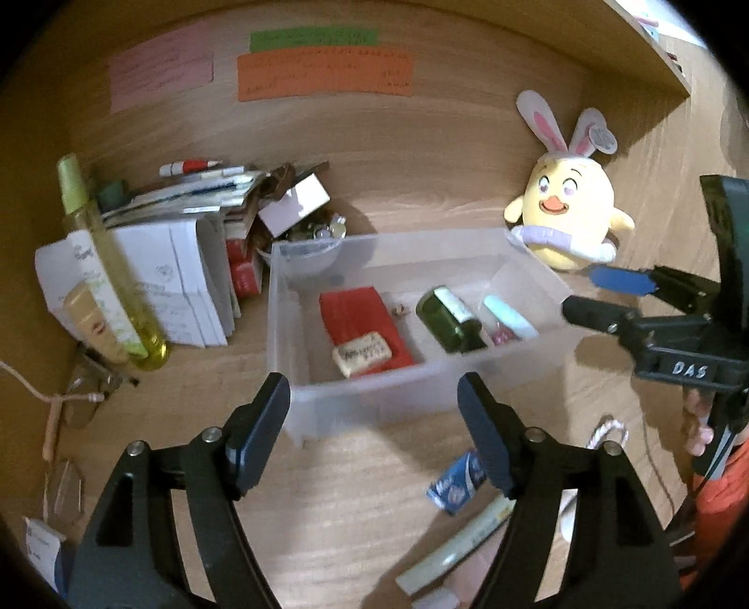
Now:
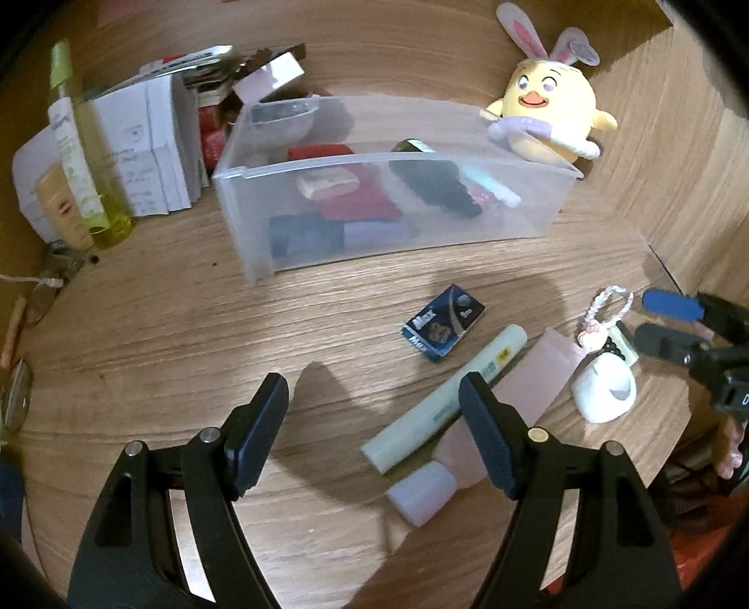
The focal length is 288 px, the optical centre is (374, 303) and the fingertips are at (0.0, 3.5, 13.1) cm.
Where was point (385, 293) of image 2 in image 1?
[415, 457]
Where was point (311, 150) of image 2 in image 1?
[342, 299]
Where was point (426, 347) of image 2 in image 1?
[446, 507]
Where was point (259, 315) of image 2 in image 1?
[308, 477]
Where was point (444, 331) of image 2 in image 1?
[460, 492]
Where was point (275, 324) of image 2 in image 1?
[322, 486]
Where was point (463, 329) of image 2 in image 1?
[475, 489]
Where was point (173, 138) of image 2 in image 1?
[205, 287]
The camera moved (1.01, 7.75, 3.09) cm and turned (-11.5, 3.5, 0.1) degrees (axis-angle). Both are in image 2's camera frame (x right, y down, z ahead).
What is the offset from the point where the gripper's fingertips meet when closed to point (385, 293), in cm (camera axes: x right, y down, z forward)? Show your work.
In image 1: (415, 457)
Lens distortion: too large to triangulate
Depth ~ 17.3 cm
Right of the camera = (x - centre x) * depth / focal length = (385 - 374) * 17.3 / 288 = 0.7 cm
Down from the camera = (y - centre y) * depth / focal length = (293 - 303) * 17.3 / 288 = -0.6 cm
Offset = (right, down, depth) - fingertips = (0.7, -0.6, 17.3) - (0.0, 3.5, 13.1) = (0.7, -4.1, 4.2) cm
If I closed now, would that point be between the fingertips? no
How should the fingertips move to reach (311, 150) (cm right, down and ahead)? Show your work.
In image 1: (342, 299)
Lens distortion: too large to triangulate
Depth ~ 22.4 cm
Right of the camera ~ -5.5 cm
Down from the camera ~ -13.4 cm
Offset = (right, down, depth) - fingertips = (-5.5, -13.4, 22.4) - (0.0, 3.5, 13.1) = (-5.5, -16.9, 9.3) cm
If I closed now, would that point be between the fingertips? no
